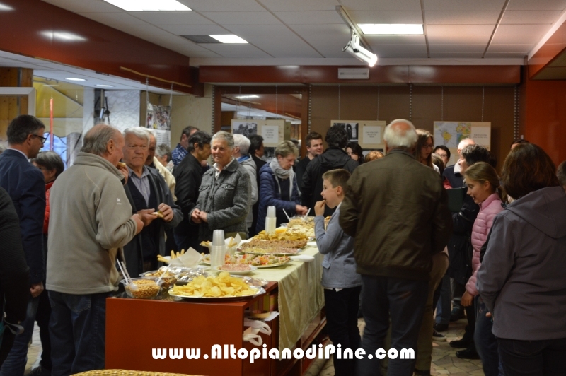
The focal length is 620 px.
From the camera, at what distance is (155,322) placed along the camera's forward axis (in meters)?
2.99

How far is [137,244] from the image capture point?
3998 mm

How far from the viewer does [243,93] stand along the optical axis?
1062 cm

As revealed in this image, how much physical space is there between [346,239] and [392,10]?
332 cm

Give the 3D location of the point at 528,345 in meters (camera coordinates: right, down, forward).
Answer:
(1.05, 0.67, 2.67)

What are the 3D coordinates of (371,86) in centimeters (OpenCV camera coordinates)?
(145, -165, 1014)

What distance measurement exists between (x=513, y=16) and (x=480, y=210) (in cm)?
308

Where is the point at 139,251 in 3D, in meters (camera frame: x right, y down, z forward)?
(-0.93, 0.41, 4.02)

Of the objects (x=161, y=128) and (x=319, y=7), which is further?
(x=161, y=128)

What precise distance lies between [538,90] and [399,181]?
256 inches

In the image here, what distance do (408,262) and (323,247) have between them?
2.33ft

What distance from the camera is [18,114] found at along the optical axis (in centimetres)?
680

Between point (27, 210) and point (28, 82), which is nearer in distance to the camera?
point (27, 210)

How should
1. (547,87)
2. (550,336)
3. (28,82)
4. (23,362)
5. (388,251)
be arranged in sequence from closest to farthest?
(550,336) → (388,251) → (23,362) → (28,82) → (547,87)

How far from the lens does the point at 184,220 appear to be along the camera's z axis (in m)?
5.21

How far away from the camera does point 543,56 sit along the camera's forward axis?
7.62m

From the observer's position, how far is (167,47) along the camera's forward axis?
29.7 feet

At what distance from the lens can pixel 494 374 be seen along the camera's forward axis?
352cm

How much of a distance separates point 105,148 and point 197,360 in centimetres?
122

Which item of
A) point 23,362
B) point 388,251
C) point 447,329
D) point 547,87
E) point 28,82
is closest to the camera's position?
point 388,251

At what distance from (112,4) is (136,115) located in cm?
330

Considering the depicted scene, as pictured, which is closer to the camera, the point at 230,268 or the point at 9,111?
the point at 230,268

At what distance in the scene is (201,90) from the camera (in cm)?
1044
